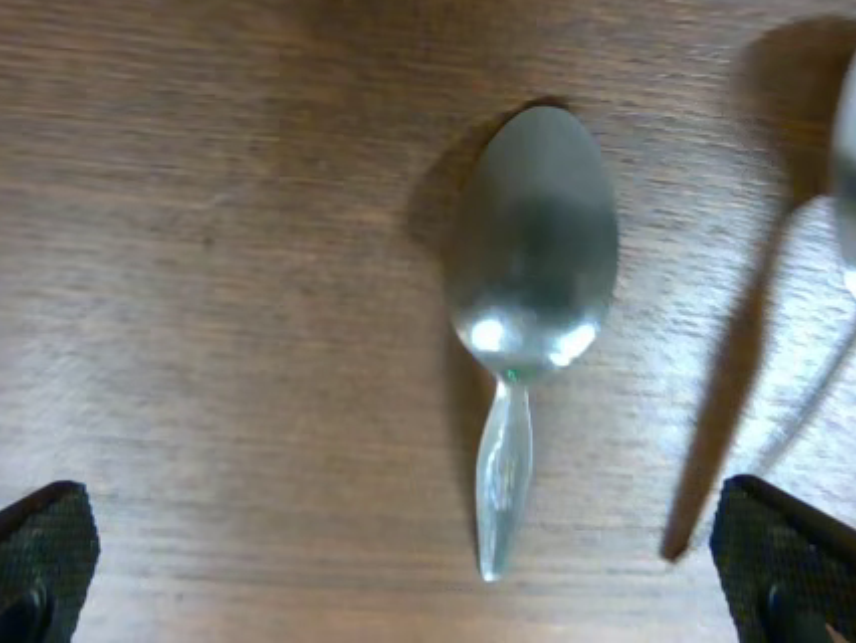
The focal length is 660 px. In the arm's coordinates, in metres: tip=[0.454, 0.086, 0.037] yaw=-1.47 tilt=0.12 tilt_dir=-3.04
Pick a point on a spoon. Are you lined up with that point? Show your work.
Spoon: pixel (535, 234)
Going straight down, the gripper lands at: (406, 338)
Offset right in the image ≈ 0.019 m
Offset up in the image ≈ 0.031 m
Image right, in the arm's axes = (cos(yaw), sin(yaw)) = (cos(-1.47), sin(-1.47)) = (0.101, -0.995)
Image up, in the arm's axes = (-sin(yaw), cos(yaw)) = (0.995, 0.101)
Move = offset right × image right + offset up × image up = 0.019 × (0.101, -0.995) + 0.031 × (0.995, 0.101) = (0.033, -0.016) m
Target = tip + move = (0.454, 0.086) + (0.033, -0.016) = (0.487, 0.070) m
Distance to move = √(0.033² + (-0.016)²) = 0.037 m
Lined up (within 0.02 m)? 0.037 ≥ 0.02, so no
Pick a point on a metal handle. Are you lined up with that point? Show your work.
Metal handle: pixel (503, 465)
Going straight down, the gripper lands at: (406, 338)
Offset right in the image ≈ 0.022 m
Offset up in the image ≈ -0.037 m
Image right, in the arm's axes = (cos(yaw), sin(yaw)) = (cos(-1.47), sin(-1.47)) = (0.101, -0.995)
Image up, in the arm's axes = (-sin(yaw), cos(yaw)) = (0.995, 0.101)
Move = offset right × image right + offset up × image up = 0.022 × (0.101, -0.995) + (-0.037) × (0.995, 0.101) = (-0.035, -0.026) m
Target = tip + move = (0.454, 0.086) + (-0.035, -0.026) = (0.419, 0.060) m
Distance to move = √((-0.035)² + (-0.026)²) = 0.044 m
Lined up (within 0.02 m)? 0.044 ≥ 0.02, so no
